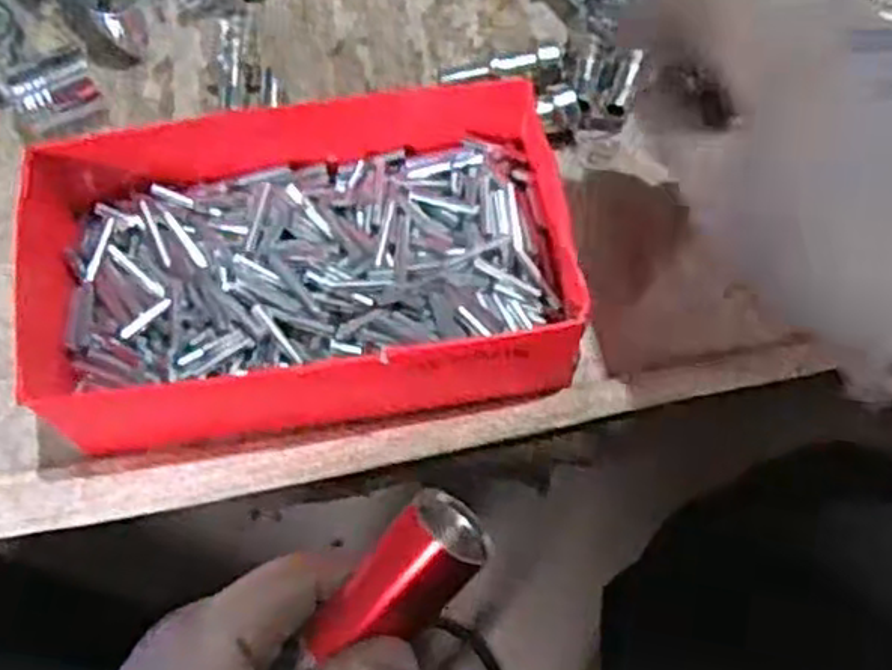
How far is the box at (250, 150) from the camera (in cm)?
36.9
